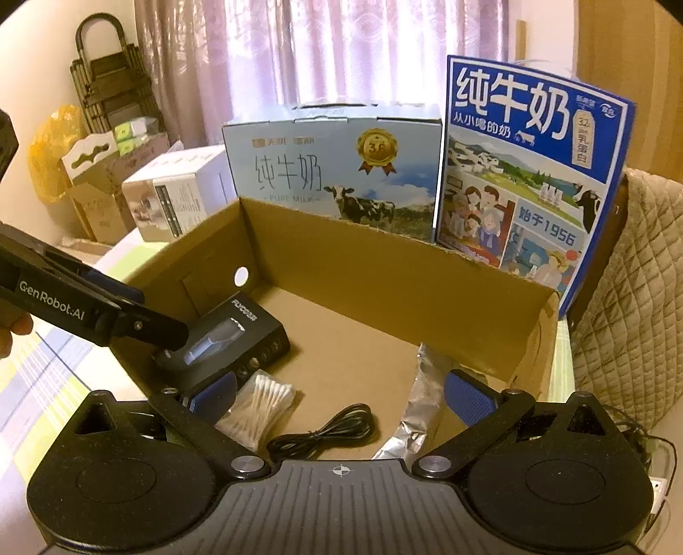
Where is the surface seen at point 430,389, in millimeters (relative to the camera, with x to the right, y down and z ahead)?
(70, 74, 237)

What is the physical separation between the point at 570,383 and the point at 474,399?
10.98 inches

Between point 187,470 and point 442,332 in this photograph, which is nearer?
point 187,470

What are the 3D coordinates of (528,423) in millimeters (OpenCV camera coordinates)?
(53, 36, 75)

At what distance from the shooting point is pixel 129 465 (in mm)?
48

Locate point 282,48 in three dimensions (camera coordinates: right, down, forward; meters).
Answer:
(-0.247, -1.033, 1.028)

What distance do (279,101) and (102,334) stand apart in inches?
55.79

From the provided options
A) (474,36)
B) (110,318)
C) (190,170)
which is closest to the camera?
(110,318)

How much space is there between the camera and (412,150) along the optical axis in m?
0.326

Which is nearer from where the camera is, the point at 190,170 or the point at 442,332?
the point at 442,332

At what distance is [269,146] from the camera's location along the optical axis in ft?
1.187

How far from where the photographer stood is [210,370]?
0.896 ft

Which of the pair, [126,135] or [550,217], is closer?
[550,217]

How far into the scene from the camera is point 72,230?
117.0 centimetres

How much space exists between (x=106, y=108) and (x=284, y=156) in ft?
5.493

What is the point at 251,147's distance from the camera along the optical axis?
1.203 ft

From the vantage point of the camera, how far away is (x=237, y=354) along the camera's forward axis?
0.935 ft

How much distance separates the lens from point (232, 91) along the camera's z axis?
1.248 metres

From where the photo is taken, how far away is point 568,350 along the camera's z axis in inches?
12.07

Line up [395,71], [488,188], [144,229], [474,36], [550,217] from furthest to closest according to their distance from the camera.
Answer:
[395,71] → [474,36] → [144,229] → [488,188] → [550,217]

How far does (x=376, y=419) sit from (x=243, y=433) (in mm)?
122

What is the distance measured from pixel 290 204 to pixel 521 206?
0.295 metres

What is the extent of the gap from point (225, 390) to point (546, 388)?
16.3 centimetres
